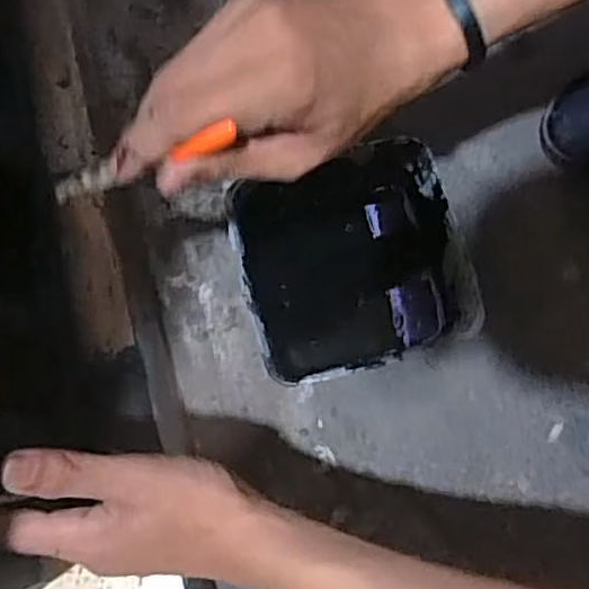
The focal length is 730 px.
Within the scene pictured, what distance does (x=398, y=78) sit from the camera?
13.60 inches

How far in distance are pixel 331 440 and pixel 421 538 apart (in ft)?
0.319

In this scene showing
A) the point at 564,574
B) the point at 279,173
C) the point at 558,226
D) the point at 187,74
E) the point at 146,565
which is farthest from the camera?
the point at 558,226

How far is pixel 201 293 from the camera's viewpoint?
0.589 metres

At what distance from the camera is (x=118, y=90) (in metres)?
0.636

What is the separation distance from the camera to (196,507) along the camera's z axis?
14.23 inches

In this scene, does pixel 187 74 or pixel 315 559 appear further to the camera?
pixel 315 559

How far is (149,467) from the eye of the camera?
35.7 centimetres

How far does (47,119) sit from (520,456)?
1.432 feet

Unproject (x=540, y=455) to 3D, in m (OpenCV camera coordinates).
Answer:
(0.187, 0.122, 0.554)

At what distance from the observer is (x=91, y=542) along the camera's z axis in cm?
36.6

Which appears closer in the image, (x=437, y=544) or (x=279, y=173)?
(x=279, y=173)

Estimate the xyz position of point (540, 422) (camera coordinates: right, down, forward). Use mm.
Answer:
(189, 99, 560)

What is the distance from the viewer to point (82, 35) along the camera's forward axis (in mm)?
600

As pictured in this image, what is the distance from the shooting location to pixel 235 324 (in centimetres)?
58.2

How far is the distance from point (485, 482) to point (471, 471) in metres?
0.013

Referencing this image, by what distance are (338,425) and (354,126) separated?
290 millimetres

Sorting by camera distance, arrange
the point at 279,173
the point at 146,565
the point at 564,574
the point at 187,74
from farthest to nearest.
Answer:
the point at 564,574, the point at 146,565, the point at 279,173, the point at 187,74

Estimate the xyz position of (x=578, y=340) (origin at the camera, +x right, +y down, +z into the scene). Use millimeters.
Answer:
(226, 37, 577)

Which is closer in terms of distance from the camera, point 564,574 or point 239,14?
point 239,14

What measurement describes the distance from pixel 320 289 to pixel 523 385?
0.176 m

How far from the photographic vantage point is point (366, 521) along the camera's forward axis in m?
0.549

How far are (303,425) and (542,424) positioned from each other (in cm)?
18.4
